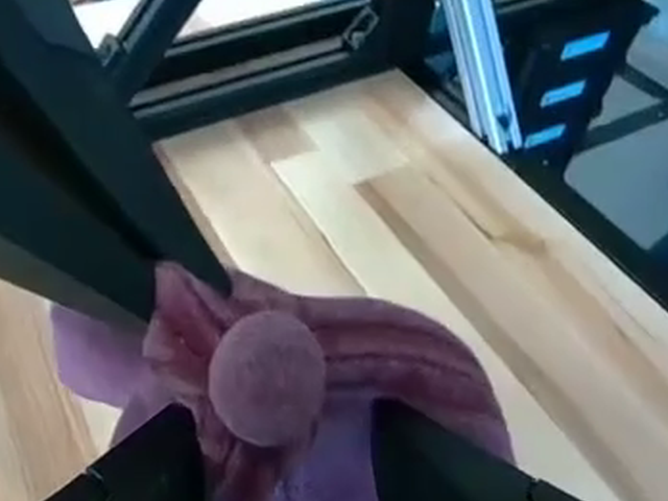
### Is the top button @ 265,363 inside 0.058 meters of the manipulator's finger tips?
yes

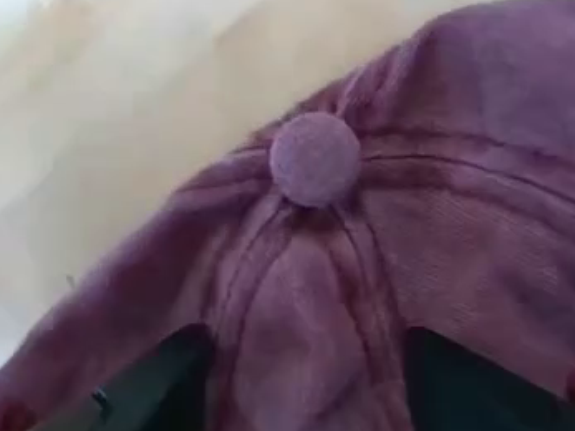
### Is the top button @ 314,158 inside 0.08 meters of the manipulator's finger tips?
yes

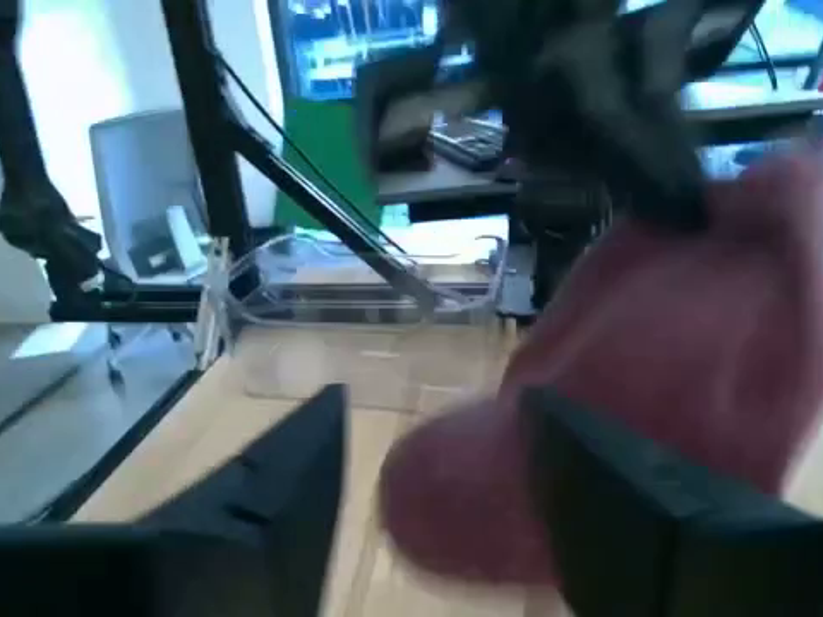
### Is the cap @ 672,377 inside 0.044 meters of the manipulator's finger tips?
no

